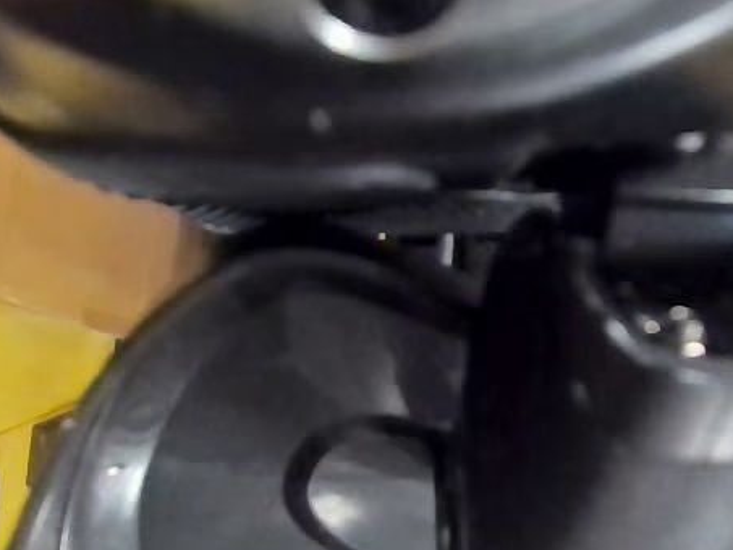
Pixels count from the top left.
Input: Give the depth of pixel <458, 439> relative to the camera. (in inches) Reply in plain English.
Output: The range from the camera to pixel <458, 439> is 3.3 inches.
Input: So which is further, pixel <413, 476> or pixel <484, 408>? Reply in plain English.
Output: Depth comparison of pixel <413, 476> and pixel <484, 408>: the farther is pixel <413, 476>.
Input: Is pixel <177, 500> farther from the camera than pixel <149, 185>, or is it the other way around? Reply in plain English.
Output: Checking pixel <177, 500> against pixel <149, 185>, the farther from the camera turns out to be pixel <177, 500>.
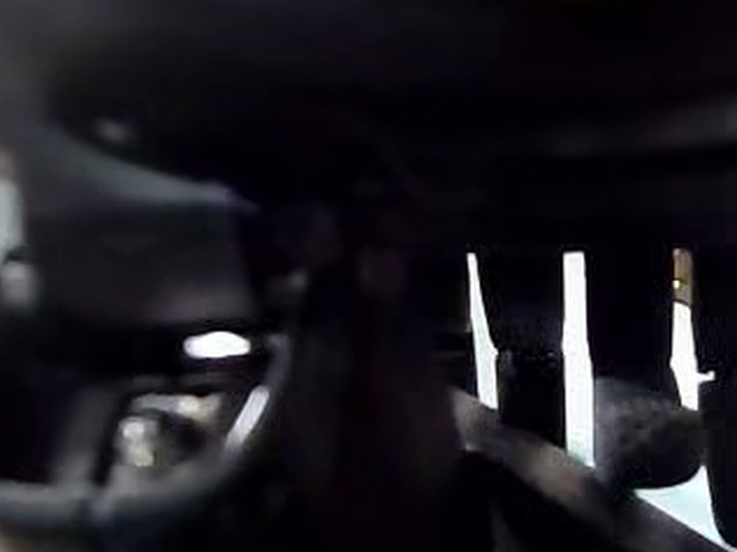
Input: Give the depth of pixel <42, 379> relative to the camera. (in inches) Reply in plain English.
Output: The range from the camera to pixel <42, 379> is 2.9 inches.
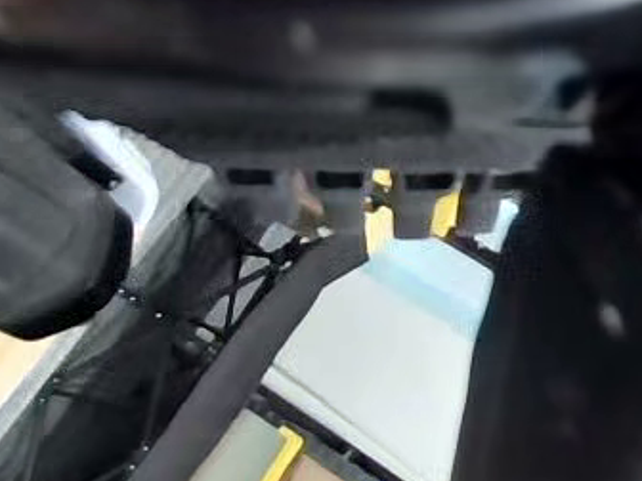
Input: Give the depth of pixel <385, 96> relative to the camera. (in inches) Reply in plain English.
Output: The range from the camera to pixel <385, 96> is 2.2 inches.
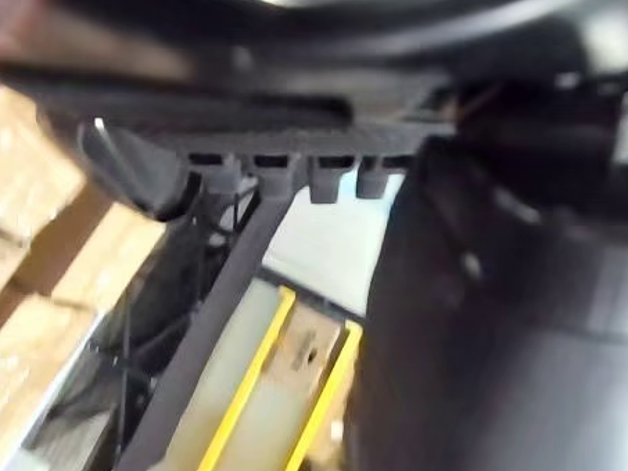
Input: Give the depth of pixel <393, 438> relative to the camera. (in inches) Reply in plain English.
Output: The range from the camera to pixel <393, 438> is 2.4 inches.
